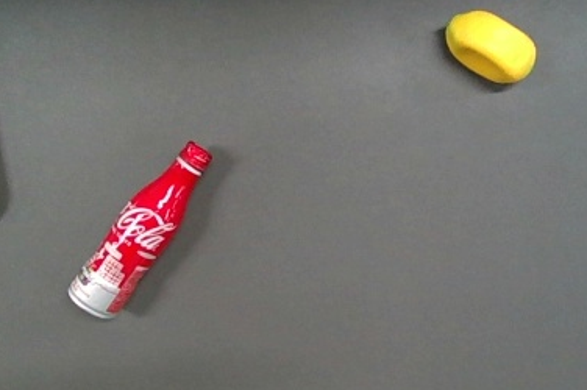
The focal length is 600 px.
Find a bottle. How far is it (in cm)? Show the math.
Pixel: (142, 231)
Edges: (86, 309), (202, 147)
Size in the image = √((202 − 86)² + (309 − 147)²) = 199 px
True size ≈ 19.1 cm
Depth = focal length × true size ÷ size in the image = 600 × 19.1 ÷ 199 = 57.6 cm
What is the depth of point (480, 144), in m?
0.592
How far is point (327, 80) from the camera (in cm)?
58.8
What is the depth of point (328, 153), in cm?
59.5
